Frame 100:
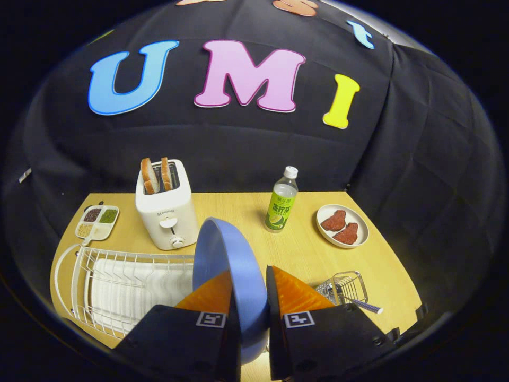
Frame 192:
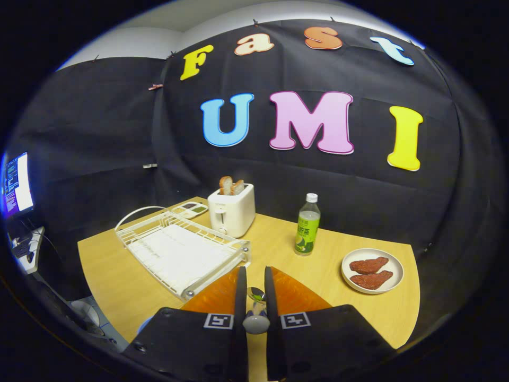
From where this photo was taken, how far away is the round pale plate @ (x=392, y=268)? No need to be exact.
About 32 cm from the camera.
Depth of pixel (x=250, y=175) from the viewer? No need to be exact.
It's roughly 79 cm from the lens.
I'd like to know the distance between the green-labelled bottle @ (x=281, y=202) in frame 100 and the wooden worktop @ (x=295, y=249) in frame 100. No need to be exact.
Approximately 16 cm.
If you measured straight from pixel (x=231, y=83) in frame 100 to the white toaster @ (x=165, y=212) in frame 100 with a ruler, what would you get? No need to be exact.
Just about 44 cm.
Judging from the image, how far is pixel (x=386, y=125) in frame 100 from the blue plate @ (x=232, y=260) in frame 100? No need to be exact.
About 103 cm, straight-line.
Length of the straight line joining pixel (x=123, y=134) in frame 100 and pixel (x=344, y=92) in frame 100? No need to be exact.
Just about 83 cm.
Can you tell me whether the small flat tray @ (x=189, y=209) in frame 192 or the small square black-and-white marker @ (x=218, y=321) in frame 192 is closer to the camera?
That's the small square black-and-white marker.
